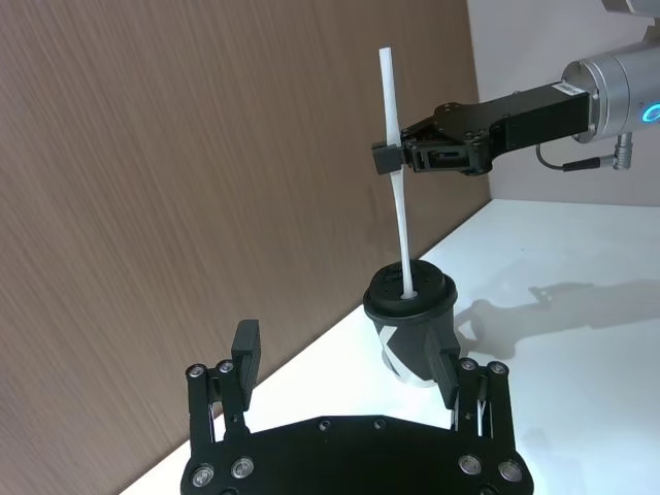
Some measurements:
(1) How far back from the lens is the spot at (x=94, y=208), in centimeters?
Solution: 34.1
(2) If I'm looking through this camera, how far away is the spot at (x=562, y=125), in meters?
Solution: 0.271
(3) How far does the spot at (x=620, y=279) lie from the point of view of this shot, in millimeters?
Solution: 479
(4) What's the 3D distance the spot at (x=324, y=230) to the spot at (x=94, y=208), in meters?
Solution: 0.262
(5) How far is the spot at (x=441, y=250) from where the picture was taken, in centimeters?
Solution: 66.3
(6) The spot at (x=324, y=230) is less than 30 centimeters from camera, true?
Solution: No.
